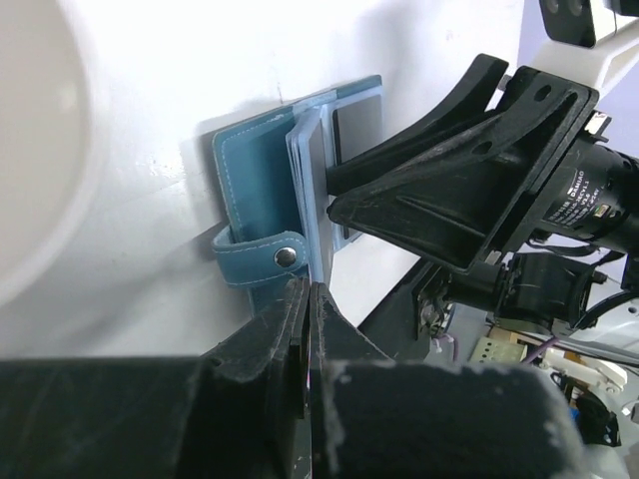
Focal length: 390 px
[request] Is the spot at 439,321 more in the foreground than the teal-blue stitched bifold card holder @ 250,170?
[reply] No
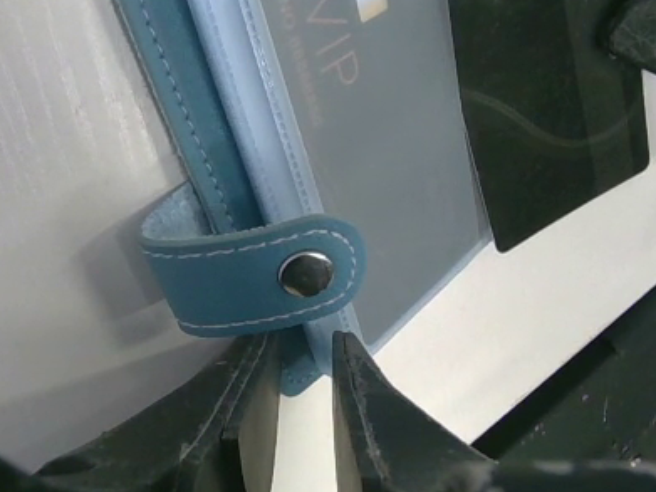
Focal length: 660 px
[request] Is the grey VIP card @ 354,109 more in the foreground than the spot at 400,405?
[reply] No
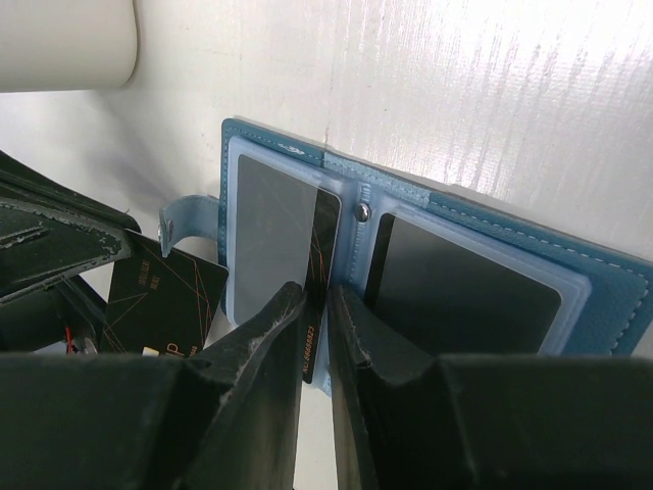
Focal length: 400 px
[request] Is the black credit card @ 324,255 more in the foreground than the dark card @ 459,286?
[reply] No
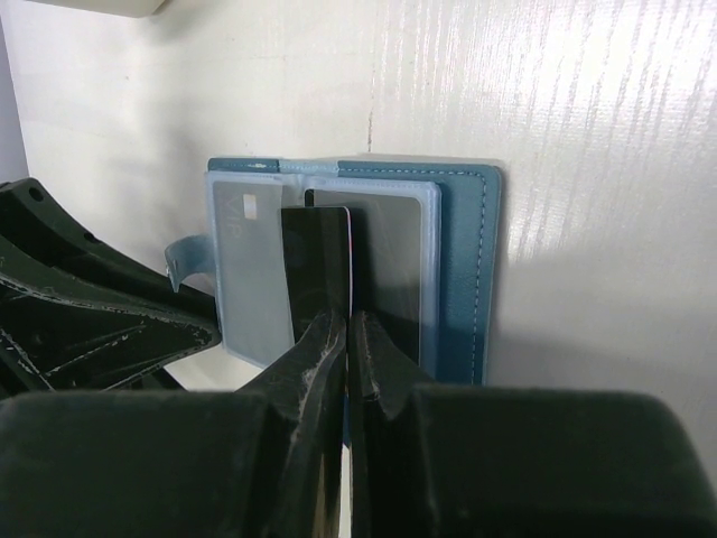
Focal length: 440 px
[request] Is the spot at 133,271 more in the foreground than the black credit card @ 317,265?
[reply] No
